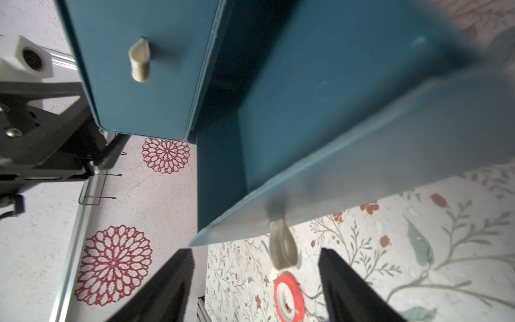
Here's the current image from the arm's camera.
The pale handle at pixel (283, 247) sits 0.016 meters from the gripper's fingertips.
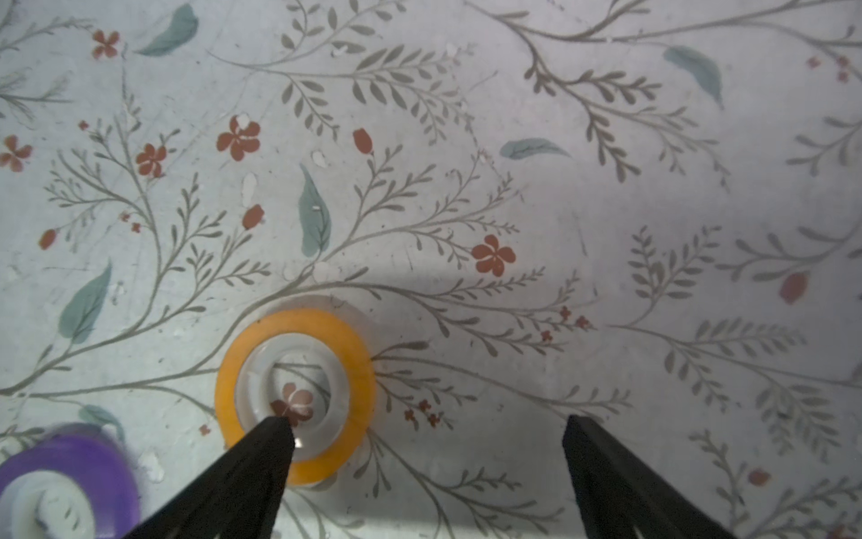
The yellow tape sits 0.055 meters from the gripper's fingertips.
